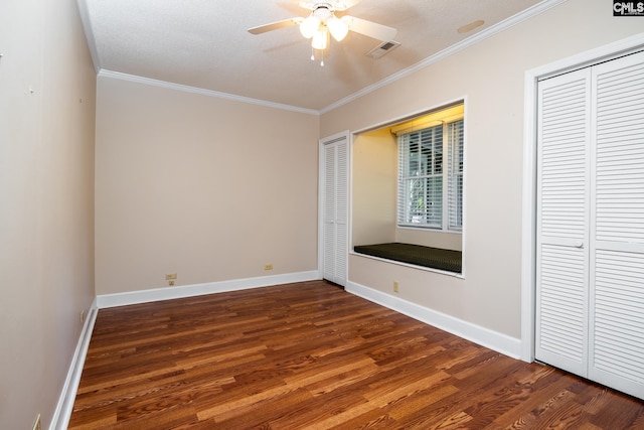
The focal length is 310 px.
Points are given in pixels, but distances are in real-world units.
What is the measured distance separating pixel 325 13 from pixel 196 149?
2732mm

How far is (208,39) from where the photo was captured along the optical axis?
2.91 m

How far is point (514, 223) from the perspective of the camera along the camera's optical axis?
2.57 m

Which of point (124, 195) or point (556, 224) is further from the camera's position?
point (124, 195)

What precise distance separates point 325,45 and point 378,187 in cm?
268

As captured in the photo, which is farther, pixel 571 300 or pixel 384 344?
pixel 384 344

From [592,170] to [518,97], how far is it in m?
0.80

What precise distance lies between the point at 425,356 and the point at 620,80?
237 cm

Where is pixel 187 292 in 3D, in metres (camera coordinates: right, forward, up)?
(-1.78, 4.16, -1.03)

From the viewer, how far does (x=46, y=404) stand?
1.50 m

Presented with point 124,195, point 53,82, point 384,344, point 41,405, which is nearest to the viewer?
point 41,405

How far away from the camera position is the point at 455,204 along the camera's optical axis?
412 centimetres

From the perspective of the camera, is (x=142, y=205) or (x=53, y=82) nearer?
(x=53, y=82)

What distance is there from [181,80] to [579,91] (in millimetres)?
3988

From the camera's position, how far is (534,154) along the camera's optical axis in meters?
2.46

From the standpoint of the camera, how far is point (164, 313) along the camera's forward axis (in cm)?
353

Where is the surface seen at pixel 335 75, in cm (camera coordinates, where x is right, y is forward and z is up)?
(16, 370, 165)

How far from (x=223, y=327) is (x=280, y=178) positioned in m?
2.43

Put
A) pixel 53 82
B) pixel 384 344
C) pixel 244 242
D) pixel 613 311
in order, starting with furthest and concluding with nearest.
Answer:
pixel 244 242, pixel 384 344, pixel 613 311, pixel 53 82

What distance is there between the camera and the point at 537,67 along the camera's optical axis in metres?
2.41

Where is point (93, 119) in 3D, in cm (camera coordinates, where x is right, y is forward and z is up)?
(-249, 342, 104)

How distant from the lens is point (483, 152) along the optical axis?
2811mm

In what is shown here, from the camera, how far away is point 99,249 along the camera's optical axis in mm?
3650
